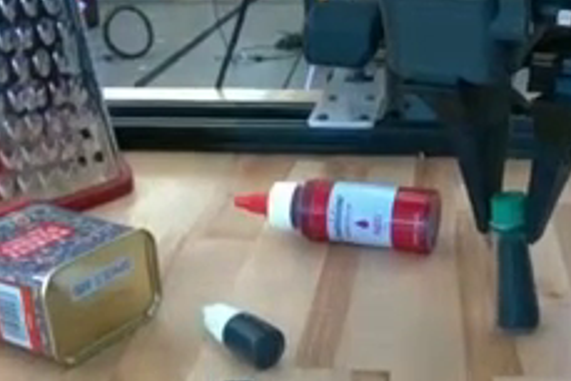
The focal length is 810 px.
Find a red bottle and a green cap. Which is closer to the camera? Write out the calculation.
Red bottle: pixel (352, 217), depth ≈ 44.9 cm
Green cap: pixel (507, 212), depth ≈ 35.7 cm
Comparison: 35.7 < 44.9
Closer to the camera: green cap
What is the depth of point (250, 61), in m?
3.689
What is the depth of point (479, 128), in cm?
34.7
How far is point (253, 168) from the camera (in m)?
0.584
